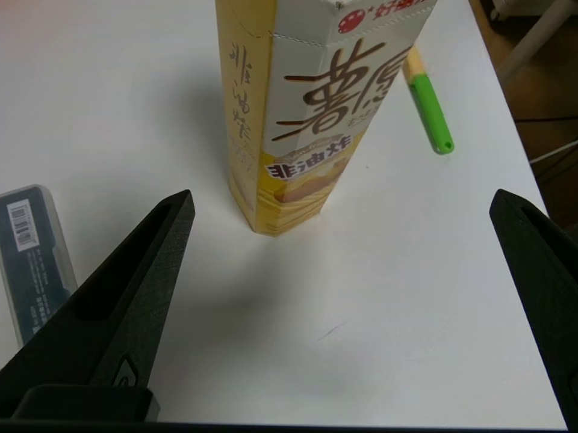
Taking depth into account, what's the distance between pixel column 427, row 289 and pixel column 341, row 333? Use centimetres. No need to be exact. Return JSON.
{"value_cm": 8}
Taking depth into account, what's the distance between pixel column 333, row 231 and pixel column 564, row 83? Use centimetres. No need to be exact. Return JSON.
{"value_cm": 171}
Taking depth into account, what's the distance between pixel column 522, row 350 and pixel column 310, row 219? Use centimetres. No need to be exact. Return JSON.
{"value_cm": 19}
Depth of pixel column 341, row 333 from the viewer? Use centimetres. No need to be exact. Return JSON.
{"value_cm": 27}
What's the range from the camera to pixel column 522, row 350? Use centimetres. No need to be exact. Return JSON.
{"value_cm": 29}
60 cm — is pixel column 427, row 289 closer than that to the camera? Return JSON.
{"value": true}
